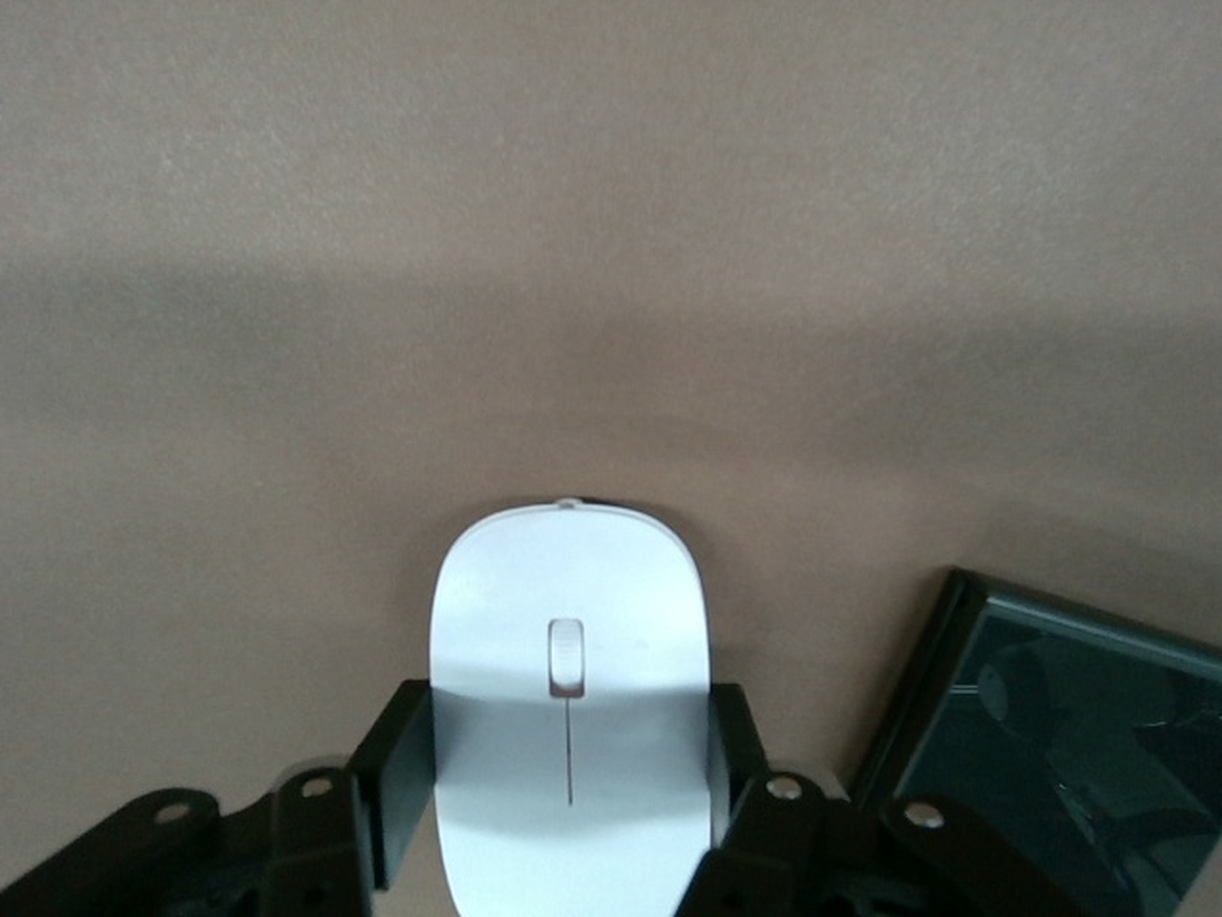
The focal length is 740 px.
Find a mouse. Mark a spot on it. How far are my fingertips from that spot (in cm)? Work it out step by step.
Where the fingertips would meet: pixel (570, 746), depth ≈ 16.4 cm
Mouse: pixel (569, 621), depth ≈ 14.3 cm
Forward = object depth - fingertip depth = 14.3 - 16.4 = -2.1 cm
Right of the fingertips ≈ 0.1 cm
Down from the fingertips ≈ -3.2 cm
Straight-line distance = √(forward² + right² + down²) = √((-2.1)² + 0.1² + (-3.2)²) = 3.8 cm
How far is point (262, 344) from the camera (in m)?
0.15
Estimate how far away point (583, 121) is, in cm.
13.8
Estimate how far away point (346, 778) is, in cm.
11.7
